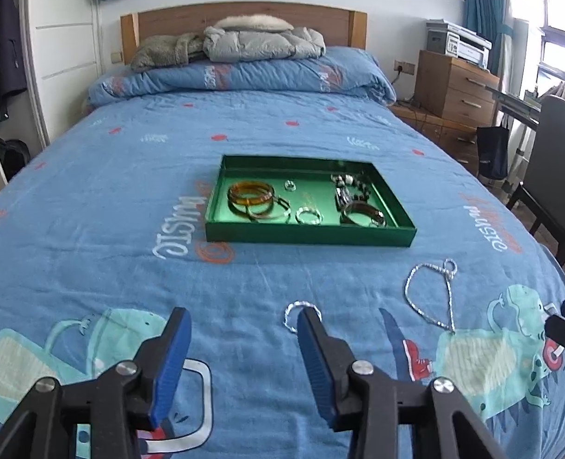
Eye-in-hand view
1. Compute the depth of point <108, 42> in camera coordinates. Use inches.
53.5
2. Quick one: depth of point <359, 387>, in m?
0.072
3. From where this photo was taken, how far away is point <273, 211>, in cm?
44.0
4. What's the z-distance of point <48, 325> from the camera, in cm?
24.0
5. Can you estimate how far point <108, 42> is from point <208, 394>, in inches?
84.1
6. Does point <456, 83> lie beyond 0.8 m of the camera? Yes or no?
Yes.
